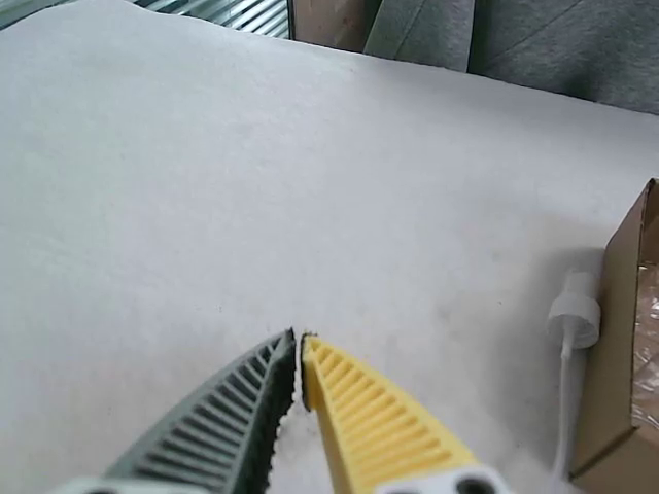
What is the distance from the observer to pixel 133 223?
0.288 meters

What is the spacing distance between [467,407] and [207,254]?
0.161 metres

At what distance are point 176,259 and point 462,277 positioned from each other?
0.163 metres

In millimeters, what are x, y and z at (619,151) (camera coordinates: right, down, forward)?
(216, -73, 350)

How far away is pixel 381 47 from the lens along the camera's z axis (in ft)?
1.645

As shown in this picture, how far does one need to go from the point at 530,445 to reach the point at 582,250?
0.133 m

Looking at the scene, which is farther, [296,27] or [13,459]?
[296,27]

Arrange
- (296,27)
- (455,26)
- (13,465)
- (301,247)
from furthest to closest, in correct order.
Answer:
(296,27) > (455,26) > (301,247) > (13,465)

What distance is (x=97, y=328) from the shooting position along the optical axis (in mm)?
234

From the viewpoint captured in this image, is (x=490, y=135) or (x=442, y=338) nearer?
(x=442, y=338)

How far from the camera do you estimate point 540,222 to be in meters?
0.296

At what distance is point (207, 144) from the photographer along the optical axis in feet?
1.143

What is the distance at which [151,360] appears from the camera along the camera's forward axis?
22.3cm

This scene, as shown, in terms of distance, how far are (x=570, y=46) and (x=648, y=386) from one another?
312 mm

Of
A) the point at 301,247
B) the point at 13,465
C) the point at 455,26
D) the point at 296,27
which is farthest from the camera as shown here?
the point at 296,27

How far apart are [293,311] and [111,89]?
289 millimetres

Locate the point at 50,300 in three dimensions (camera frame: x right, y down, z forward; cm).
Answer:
(-14.8, 2.7, 24.6)

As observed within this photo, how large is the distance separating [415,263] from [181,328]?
0.432 feet

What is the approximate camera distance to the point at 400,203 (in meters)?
0.306

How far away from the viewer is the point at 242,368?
0.371ft

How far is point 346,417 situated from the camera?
0.102 m

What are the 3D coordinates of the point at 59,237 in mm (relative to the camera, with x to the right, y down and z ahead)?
(-162, -7, 279)
